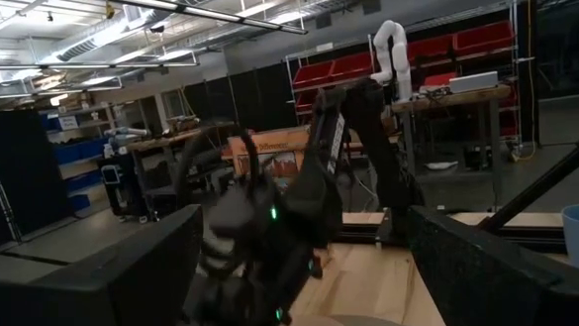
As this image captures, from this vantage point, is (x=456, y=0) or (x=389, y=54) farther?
(x=456, y=0)

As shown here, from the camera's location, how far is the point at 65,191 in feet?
15.505

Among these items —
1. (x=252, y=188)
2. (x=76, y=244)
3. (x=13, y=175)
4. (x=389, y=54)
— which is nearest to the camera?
(x=252, y=188)

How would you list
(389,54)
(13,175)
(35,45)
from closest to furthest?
1. (389,54)
2. (13,175)
3. (35,45)

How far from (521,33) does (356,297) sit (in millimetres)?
4714

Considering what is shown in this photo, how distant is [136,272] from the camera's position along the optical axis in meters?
0.064

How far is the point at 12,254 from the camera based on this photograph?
3.672m

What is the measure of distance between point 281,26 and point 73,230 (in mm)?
4304

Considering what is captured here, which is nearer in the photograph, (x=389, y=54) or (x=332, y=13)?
(x=389, y=54)

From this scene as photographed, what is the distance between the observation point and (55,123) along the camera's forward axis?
484.6cm

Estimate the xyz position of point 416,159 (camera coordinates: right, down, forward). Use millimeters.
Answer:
(1180, -37, 3009)

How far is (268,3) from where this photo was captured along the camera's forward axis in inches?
188.14

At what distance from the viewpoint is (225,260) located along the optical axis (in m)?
0.285

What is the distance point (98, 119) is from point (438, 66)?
17.027 ft

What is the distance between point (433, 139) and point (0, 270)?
184.06 inches

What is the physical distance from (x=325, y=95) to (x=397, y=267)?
1.316 ft

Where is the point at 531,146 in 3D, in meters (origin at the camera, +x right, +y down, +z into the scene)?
(2.891, -0.201, 3.849)

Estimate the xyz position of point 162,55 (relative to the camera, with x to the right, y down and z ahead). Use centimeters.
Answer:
(-216.7, -182.8, 541.9)

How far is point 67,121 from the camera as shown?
497.2cm

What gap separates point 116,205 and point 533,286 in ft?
15.461

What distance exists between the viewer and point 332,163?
41.5 centimetres

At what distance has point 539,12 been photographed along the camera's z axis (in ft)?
14.197

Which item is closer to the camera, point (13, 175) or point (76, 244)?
point (76, 244)
